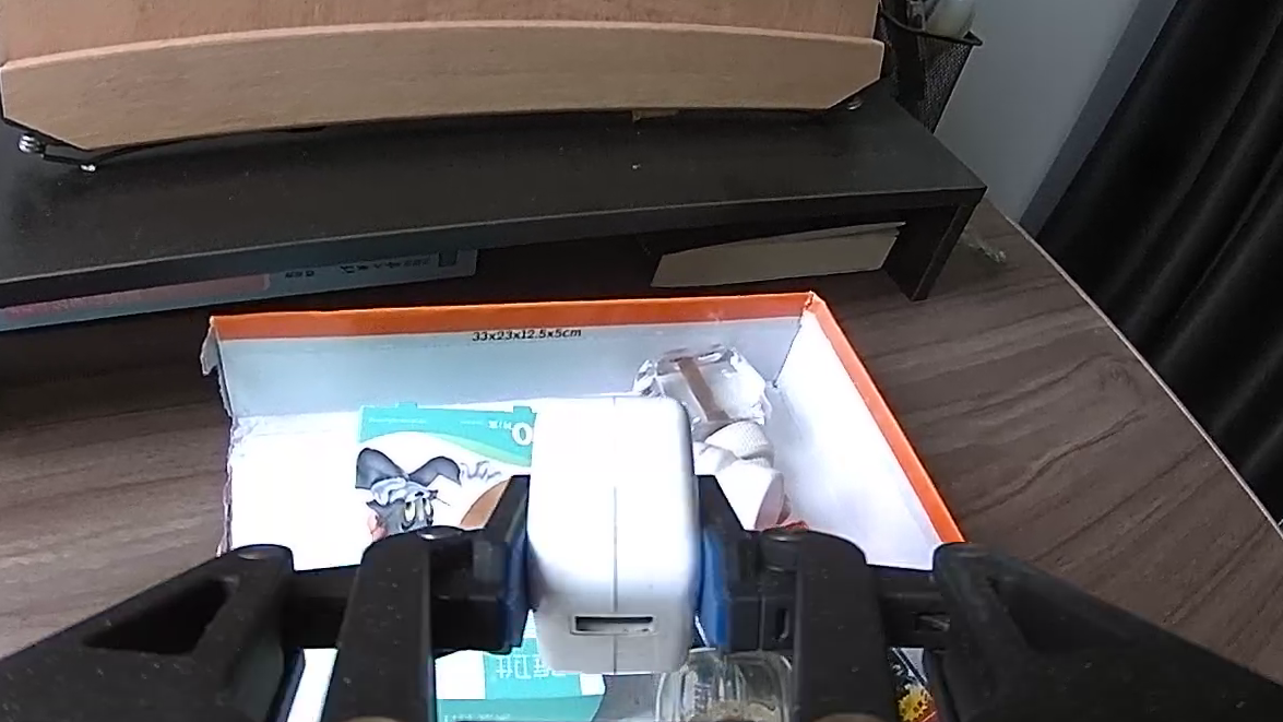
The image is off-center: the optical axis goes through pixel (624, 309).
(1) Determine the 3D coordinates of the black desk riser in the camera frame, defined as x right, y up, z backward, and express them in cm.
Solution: -7.2, 3.0, -26.6
